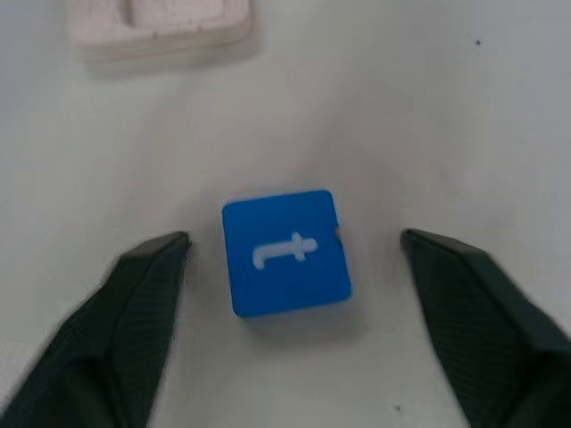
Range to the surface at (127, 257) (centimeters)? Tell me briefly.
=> The estimated depth of the surface at (127, 257) from the camera is 7.6 centimeters.
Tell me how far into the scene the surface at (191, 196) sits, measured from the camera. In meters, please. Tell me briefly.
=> Seen from the camera, the surface at (191, 196) lies at a depth of 0.121 meters.
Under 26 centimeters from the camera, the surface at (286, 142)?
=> yes
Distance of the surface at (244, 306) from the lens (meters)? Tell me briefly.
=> The surface at (244, 306) sits 0.096 meters from the camera.
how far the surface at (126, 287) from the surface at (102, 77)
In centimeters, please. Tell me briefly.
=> The distance separating the surface at (126, 287) and the surface at (102, 77) is roughly 9.6 centimeters.
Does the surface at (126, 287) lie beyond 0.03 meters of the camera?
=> yes
